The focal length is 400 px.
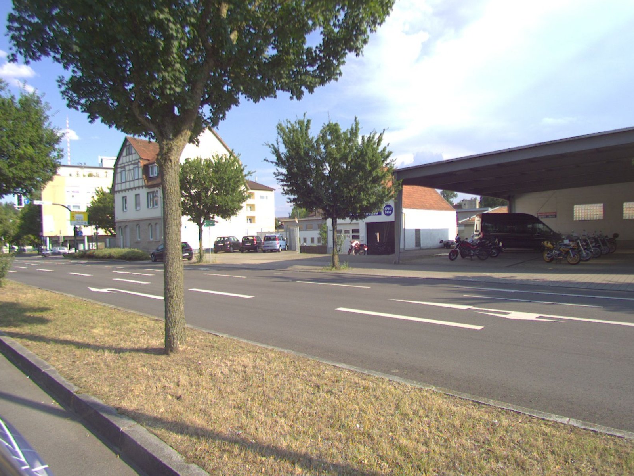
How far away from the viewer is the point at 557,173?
22.7 metres

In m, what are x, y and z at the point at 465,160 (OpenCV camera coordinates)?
(7.07, -3.59, 18.66)

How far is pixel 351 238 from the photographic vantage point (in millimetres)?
35433

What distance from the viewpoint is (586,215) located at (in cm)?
3161

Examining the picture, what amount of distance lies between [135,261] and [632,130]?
109ft

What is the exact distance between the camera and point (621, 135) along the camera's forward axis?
14.5 m

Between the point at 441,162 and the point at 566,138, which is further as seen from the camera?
the point at 441,162

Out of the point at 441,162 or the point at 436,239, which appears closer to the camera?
the point at 441,162

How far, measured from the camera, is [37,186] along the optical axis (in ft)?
39.6

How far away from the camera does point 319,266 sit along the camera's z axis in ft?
71.4

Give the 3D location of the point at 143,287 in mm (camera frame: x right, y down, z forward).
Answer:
(-5985, 1658, 13730)

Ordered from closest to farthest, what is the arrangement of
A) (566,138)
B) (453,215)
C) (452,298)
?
(452,298), (566,138), (453,215)

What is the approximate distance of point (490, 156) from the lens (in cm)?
1751

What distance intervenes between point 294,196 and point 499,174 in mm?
10999

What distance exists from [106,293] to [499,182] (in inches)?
884

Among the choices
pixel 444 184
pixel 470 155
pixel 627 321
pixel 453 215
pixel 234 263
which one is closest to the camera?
pixel 627 321

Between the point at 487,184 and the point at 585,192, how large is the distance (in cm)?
1234

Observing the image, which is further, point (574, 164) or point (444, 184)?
point (444, 184)

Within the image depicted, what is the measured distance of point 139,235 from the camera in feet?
132

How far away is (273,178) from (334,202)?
13.4ft

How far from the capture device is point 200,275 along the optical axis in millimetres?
18258

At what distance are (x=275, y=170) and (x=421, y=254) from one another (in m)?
13.2

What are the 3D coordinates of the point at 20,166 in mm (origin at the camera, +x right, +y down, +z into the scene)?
(-7934, -1853, 10682)
